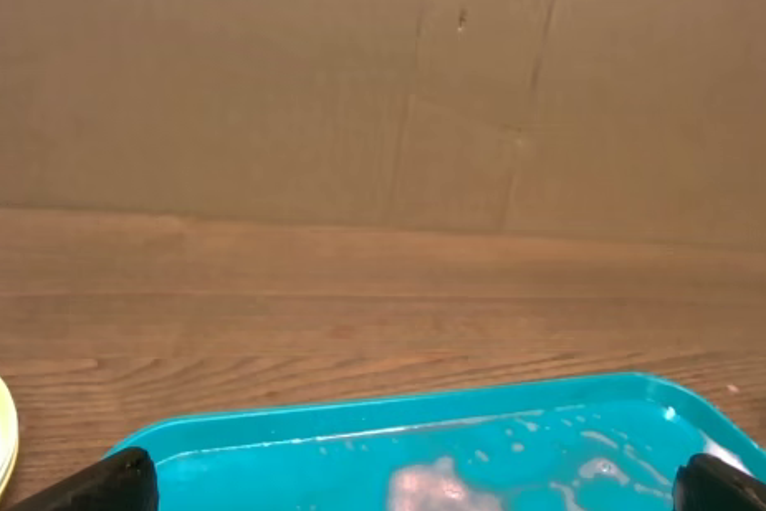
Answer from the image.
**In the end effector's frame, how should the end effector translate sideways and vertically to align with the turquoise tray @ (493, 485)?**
right 46 millimeters, down 174 millimeters

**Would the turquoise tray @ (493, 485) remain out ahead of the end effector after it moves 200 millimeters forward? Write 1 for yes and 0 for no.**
0

